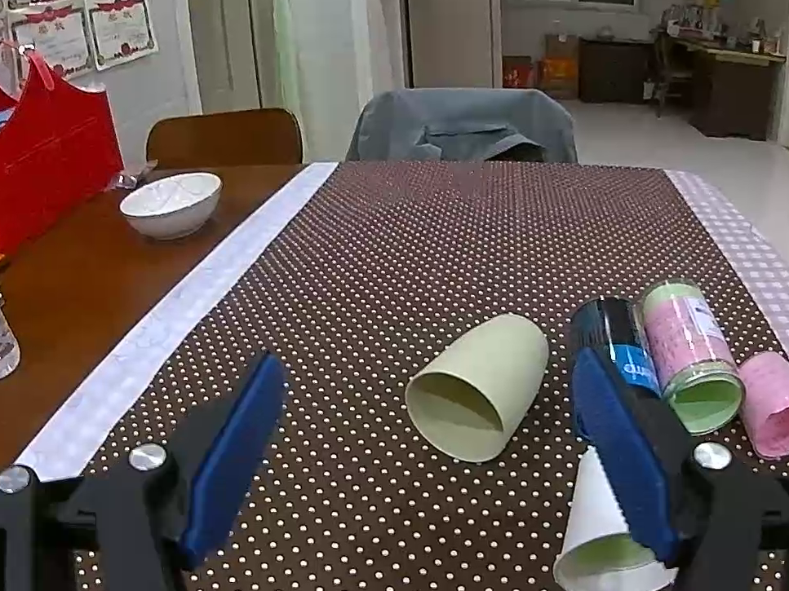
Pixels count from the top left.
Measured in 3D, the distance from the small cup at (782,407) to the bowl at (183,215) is 730 mm.
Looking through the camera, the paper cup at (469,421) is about 358 mm away.
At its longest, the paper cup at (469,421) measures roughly 117 mm.
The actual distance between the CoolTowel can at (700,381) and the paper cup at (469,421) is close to 174 mm.
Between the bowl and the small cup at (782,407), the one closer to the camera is the small cup.
